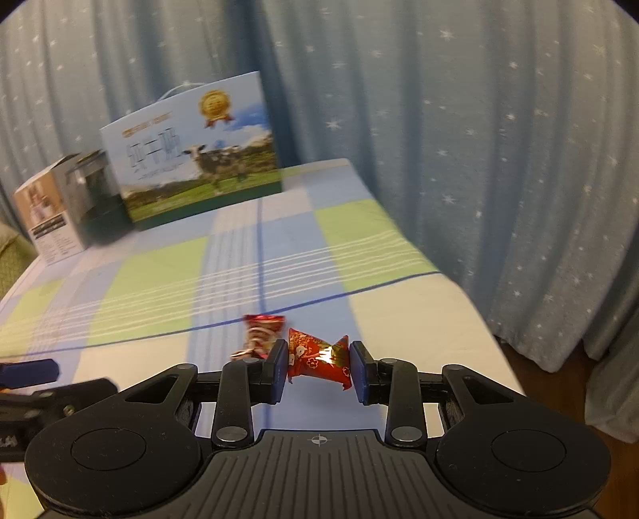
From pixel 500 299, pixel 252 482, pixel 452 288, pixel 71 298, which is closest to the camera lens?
pixel 252 482

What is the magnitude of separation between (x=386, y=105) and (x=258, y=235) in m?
0.393

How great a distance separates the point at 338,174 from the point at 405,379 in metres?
0.467

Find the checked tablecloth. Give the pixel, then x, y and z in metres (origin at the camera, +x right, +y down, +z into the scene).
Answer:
[168,280], at (-0.180, 0.004, 0.327)

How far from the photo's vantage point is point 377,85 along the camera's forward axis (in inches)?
19.67

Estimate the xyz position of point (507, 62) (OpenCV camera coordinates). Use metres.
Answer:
(0.405, -0.459, 0.419)

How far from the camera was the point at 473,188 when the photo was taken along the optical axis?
0.589 meters

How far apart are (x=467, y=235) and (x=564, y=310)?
1.549ft

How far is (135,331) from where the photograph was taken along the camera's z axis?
0.265m

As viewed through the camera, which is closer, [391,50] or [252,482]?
[252,482]

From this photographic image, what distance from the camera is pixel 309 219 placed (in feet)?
1.249

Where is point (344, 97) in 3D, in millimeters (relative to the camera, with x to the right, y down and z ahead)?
(54, -368, 536)

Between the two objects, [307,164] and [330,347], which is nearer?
[330,347]

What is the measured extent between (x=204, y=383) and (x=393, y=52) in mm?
620

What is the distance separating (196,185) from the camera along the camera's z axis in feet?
1.436

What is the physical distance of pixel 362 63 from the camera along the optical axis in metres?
0.477

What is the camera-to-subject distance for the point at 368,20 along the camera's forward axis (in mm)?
413

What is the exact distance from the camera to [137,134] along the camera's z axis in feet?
1.207
